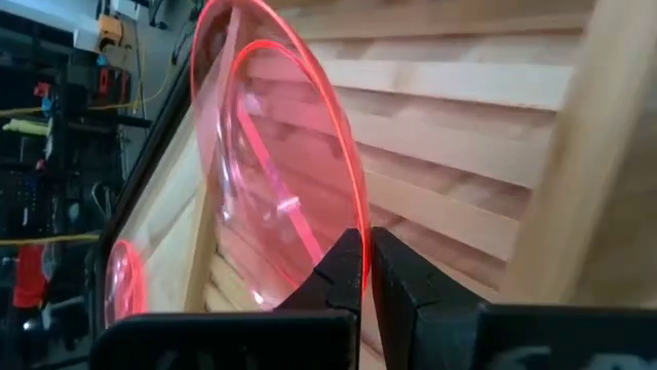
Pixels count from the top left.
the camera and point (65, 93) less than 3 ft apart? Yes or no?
no
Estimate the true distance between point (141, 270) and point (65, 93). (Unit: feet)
The distance is about 9.1 ft.
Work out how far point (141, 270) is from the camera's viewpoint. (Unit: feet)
It's 1.4 ft away.
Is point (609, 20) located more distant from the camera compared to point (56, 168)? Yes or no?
no
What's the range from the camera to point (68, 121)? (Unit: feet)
That's 7.8 ft.
